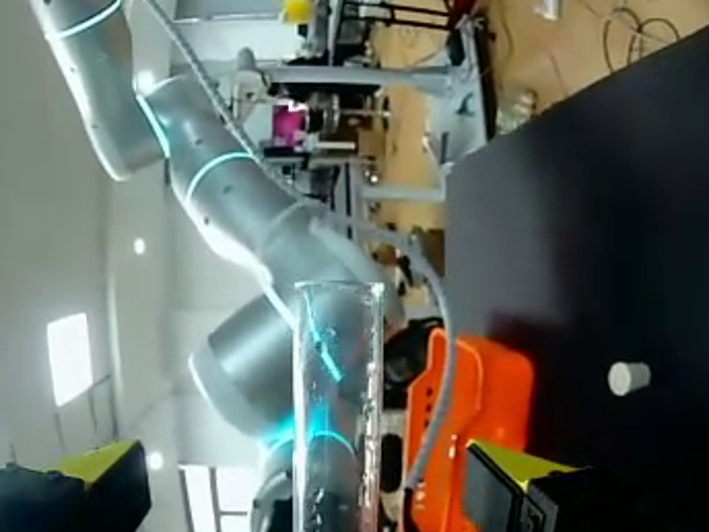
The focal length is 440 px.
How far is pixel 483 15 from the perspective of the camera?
193.8 cm

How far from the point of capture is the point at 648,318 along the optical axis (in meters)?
0.252

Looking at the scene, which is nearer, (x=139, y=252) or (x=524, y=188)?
(x=524, y=188)

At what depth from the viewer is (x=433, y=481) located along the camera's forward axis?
0.517 m

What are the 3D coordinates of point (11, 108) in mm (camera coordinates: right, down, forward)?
(-2013, -999, 1905)

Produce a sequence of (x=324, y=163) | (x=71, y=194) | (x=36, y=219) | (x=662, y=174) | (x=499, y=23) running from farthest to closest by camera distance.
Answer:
1. (x=324, y=163)
2. (x=71, y=194)
3. (x=36, y=219)
4. (x=499, y=23)
5. (x=662, y=174)

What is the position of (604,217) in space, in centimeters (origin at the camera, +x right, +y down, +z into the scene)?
(19.7, -3.9, 30.2)

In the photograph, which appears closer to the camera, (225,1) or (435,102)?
(435,102)

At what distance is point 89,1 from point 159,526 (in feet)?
16.677

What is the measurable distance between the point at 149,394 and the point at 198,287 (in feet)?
4.700

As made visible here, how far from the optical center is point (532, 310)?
16.28 inches

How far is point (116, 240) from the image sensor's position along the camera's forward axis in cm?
354.6

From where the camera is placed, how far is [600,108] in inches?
11.52

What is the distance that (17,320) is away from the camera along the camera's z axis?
6.735ft

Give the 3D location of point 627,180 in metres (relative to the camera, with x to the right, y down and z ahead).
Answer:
(0.201, -0.064, 0.271)

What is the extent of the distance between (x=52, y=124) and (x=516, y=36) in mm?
2930

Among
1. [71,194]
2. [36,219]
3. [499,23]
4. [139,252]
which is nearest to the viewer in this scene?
[499,23]

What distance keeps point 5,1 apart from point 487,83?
2.781 m

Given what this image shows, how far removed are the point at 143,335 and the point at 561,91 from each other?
4270mm

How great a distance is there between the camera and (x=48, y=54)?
2.234 m

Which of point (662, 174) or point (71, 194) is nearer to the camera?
point (662, 174)

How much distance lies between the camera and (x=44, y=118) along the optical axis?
232.4 cm

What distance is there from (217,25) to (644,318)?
620.1 centimetres
